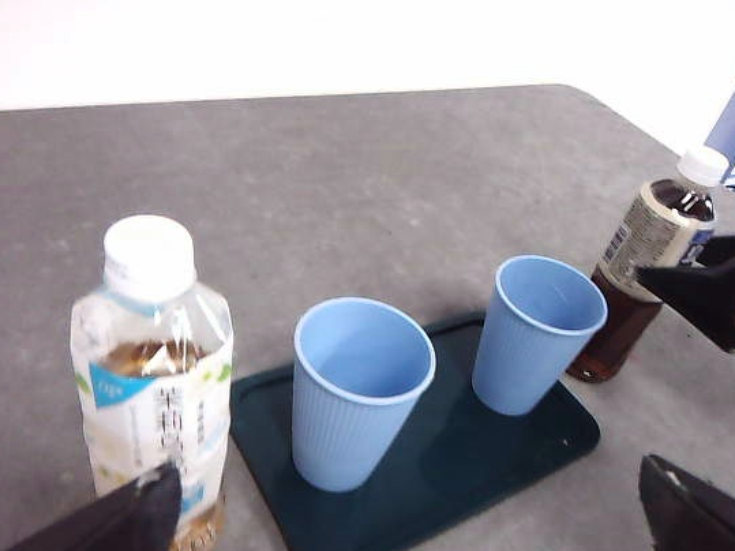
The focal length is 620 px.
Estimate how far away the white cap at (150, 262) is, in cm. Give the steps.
Physical span ≈ 3.3 cm
Endpoints: (150, 216), (150, 302)
Apparent span = 302 − 216 = 86 px
Depth = focal length × physical span ÷ apparent span = 620 × 3.3 ÷ 86 = 23.8 cm
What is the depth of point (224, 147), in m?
0.69
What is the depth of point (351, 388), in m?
0.42
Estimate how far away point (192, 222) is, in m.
0.58
